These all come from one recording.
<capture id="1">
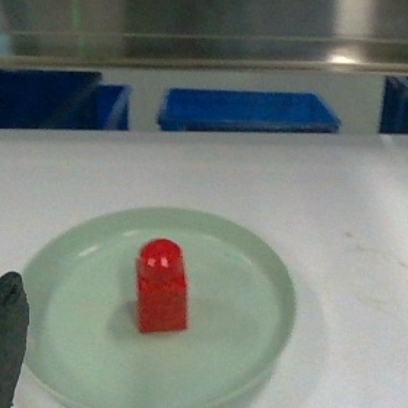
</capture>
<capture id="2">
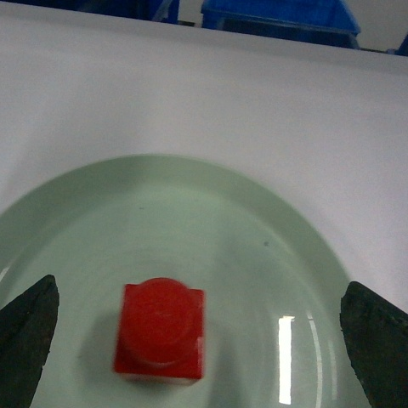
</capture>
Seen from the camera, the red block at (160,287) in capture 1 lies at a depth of 341 mm.
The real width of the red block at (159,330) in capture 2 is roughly 27 mm.
